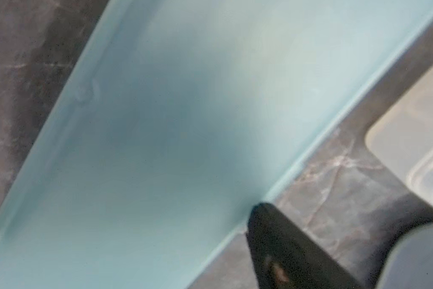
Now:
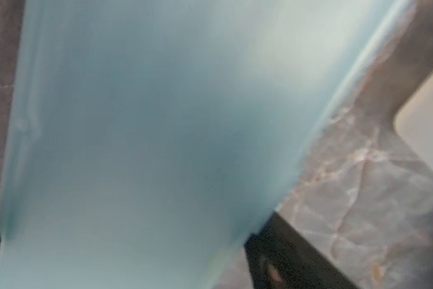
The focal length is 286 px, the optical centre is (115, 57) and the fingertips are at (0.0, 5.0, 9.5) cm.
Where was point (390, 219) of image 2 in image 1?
[347, 216]
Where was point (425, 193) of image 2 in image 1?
[374, 195]
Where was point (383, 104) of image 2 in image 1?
[360, 122]
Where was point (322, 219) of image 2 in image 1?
[298, 214]
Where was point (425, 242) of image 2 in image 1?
[365, 236]
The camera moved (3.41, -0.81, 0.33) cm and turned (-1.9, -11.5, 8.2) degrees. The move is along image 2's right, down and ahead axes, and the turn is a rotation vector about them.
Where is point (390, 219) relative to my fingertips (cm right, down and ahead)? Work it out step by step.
Match in image 1: (347, 216)
Lens distortion: small
With the camera's turn undone = (347, 216) rotated by (1.9, 11.5, -8.2) degrees = (483, 192)
Parallax in x = 483 - 390 = 93 px
Pixels from centre = 483 - 115 = 368 px
Depth = (focal length × move right - pixels from centre × move ahead) / parallax = (286 × 3.41 - 368 × 0.33) / 93 = (975.26 - 121.44) / 93 = 853.82 / 93 = 9.2 cm
Right of the camera ≈ 8.9 cm
Down from the camera ≈ 4.9 cm
From the fingertips = (right, down, depth) - fingertips = (8.9, 4.9, 9.2) - (0.0, 5.0, 9.5) = (8.9, -0.1, -0.3) cm
Between the fingers? no
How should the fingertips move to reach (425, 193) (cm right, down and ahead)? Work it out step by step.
Match in image 1: (374, 195)
Lens distortion: small
With the camera's turn undone = (374, 195) rotated by (1.9, 11.5, -8.2) degrees = (521, 165)
Parallax in x = 521 - 425 = 96 px
Pixels from centre = 521 - 115 = 406 px
Depth = (focal length × move right - pixels from centre × move ahead) / parallax = (286 × 3.41 - 406 × 0.33) / 96 = (975.26 - 133.98) / 96 = 841.28 / 96 = 8.8 cm
Right of the camera ≈ 9.5 cm
Down from the camera ≈ 3.9 cm
From the fingertips = (right, down, depth) - fingertips = (9.5, 3.9, 8.8) - (0.0, 5.0, 9.5) = (9.5, -1.1, -0.7) cm
Between the fingers? no
